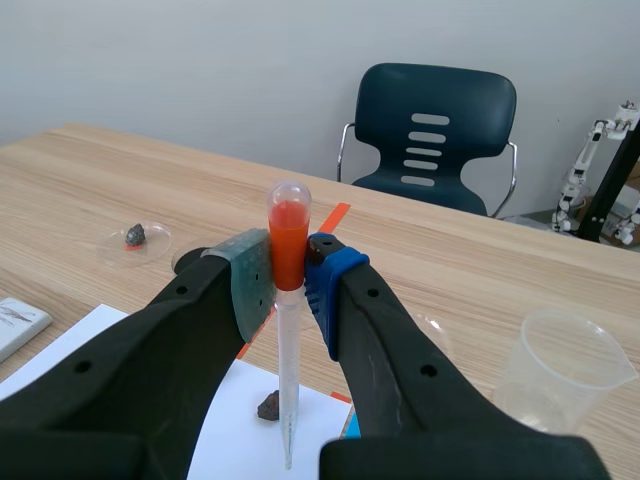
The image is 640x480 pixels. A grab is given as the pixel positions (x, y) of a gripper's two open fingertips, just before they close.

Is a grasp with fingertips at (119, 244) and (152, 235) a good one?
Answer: Yes

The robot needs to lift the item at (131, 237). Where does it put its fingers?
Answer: [[127, 254], [145, 224]]

